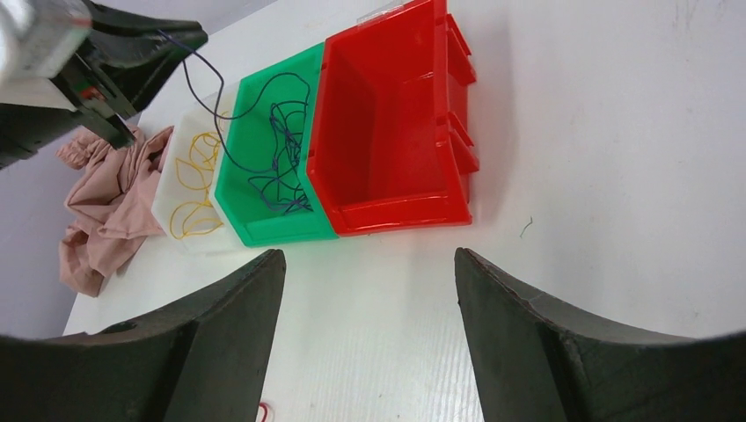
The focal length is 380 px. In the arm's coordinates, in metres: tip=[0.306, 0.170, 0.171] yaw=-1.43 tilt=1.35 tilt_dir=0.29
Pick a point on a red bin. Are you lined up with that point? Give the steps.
Red bin: at (392, 160)
Where the gripper would land if lowered straight down: (490, 311)
Error right in the picture ≈ -0.074 m
Error up in the picture ≈ 0.148 m
Picture right, in the arm's axes = (cos(yaw), sin(yaw)) = (cos(-1.43), sin(-1.43)) = (0.140, -0.990)
Picture up, in the arm's axes = (-sin(yaw), cos(yaw)) = (0.990, 0.140)
Move = error right × picture right + error up × picture up = -0.074 × (0.140, -0.990) + 0.148 × (0.990, 0.140) = (0.136, 0.094) m
New position = tip + move = (0.306, 0.170) + (0.136, 0.094) = (0.442, 0.264) m
Length of the move = √(0.136² + 0.094²) = 0.165 m
Lined up (within 0.02 m)? 0.165 ≥ 0.02, so no
